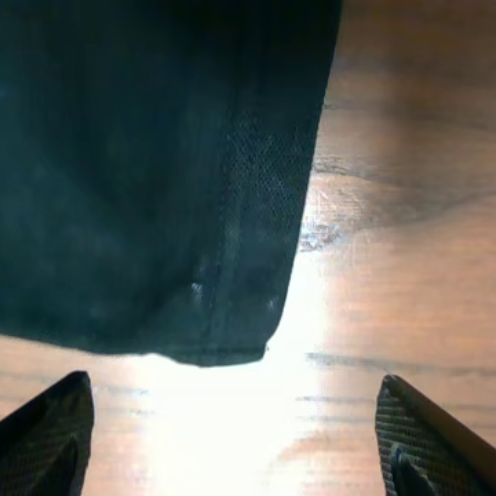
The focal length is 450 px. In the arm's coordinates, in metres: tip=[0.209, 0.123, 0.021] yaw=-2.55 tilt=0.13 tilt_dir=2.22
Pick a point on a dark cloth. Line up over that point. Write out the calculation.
Dark cloth: at (57, 143)
Where the gripper would land: (235, 300)
Offset right in the picture ≈ -0.041 m
Offset up in the picture ≈ 0.045 m
Picture right, in the arm's axes = (cos(yaw), sin(yaw)) = (cos(-2.55), sin(-2.55)) = (-0.830, -0.558)
Picture up, in the arm's axes = (-sin(yaw), cos(yaw)) = (0.558, -0.830)
Move = offset right × picture right + offset up × picture up = -0.041 × (-0.830, -0.558) + 0.045 × (0.558, -0.830) = (0.059, -0.014) m
New position = tip + move = (0.209, 0.123) + (0.059, -0.014) = (0.268, 0.109) m
Distance to move = √(0.059² + (-0.014)²) = 0.061 m
Lined up to begin with (within 0.02 m)? 0.061 ≥ 0.02, so no
